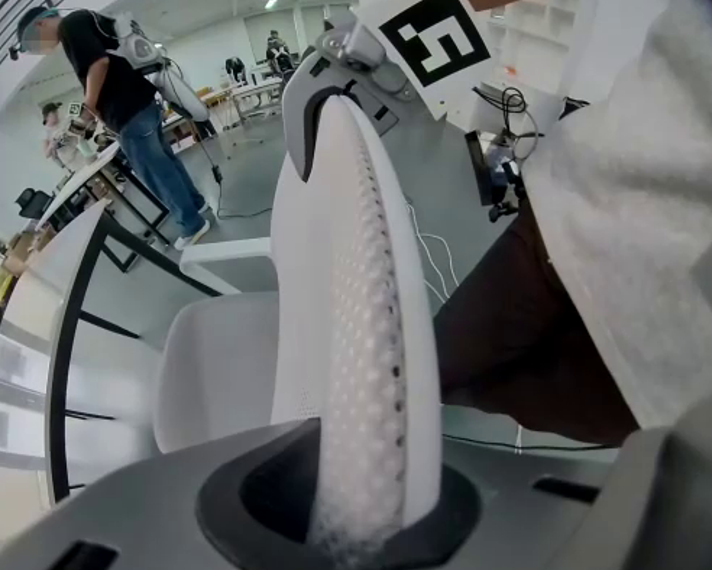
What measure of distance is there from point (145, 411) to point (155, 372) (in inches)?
8.56

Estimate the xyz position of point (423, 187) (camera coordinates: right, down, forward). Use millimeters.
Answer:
(482, -697, 1506)

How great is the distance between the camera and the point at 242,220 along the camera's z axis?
139.9 cm

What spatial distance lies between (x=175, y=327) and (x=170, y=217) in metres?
1.661

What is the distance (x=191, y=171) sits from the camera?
1.995 m

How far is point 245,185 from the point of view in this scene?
165.8cm

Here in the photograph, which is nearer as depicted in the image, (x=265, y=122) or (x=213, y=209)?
(x=213, y=209)

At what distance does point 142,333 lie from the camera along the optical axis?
3.052 ft

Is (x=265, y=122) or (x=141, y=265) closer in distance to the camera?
(x=141, y=265)

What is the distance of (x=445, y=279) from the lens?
1.080 metres

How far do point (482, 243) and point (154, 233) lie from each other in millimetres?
2155

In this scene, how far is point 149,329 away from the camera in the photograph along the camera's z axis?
3.108ft

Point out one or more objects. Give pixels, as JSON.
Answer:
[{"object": "perforated backrest", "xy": [359, 304]}]

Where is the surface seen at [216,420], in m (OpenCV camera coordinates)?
(-0.329, 0.319, 0.396)

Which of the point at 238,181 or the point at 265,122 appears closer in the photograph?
the point at 238,181

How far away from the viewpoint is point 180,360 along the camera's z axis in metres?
0.432

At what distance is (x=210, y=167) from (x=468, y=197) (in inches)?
98.28

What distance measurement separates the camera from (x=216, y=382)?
1.455 ft
